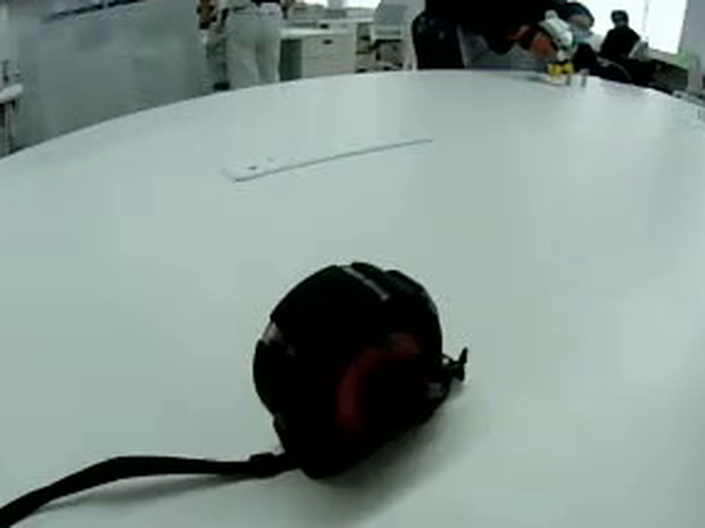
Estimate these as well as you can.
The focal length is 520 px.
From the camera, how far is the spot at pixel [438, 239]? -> I'd estimate 44.3 centimeters.
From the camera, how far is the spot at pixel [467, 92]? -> I'd estimate 113.7 centimeters.
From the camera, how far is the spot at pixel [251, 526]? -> I'd estimate 20.4 centimeters.
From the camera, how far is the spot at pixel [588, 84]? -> I'd estimate 152.1 centimeters.
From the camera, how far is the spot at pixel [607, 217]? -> I'd estimate 50.9 centimeters.
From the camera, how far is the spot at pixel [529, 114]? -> I'd estimate 95.9 centimeters.
